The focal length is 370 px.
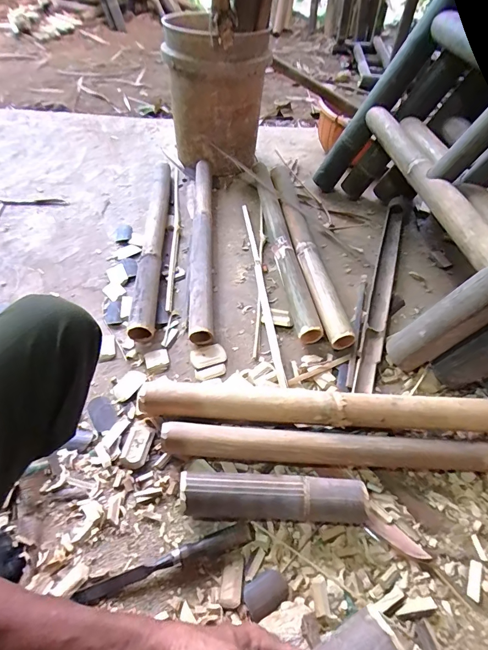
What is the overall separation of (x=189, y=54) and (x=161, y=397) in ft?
2.670

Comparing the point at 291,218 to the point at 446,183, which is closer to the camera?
the point at 446,183

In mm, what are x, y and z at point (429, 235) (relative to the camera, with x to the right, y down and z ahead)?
(491, -237, 984)

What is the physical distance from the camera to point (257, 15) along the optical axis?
2.806 ft

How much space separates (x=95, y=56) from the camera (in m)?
2.023

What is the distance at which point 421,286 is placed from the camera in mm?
872

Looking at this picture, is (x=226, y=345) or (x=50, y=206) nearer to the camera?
(x=226, y=345)

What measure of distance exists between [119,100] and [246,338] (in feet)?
5.500

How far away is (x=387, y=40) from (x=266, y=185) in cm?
203.8

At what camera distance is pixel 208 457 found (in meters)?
0.586

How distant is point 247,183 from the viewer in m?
1.128

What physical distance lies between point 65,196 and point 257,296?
64.3cm

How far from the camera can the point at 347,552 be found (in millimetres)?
534

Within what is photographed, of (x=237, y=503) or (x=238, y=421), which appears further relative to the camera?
(x=238, y=421)

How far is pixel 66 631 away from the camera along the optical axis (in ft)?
0.955

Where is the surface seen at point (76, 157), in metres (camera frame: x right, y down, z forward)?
(-0.530, -0.527, 1.136)

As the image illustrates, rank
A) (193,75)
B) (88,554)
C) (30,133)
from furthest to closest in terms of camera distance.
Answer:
(30,133)
(193,75)
(88,554)

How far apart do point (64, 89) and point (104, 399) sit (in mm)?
1893

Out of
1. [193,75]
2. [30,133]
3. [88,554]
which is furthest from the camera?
[30,133]

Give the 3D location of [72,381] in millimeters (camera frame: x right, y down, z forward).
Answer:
(-176, 58, 375)

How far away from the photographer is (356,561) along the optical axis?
53.1 cm

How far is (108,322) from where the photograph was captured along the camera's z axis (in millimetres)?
756

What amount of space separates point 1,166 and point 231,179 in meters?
0.712
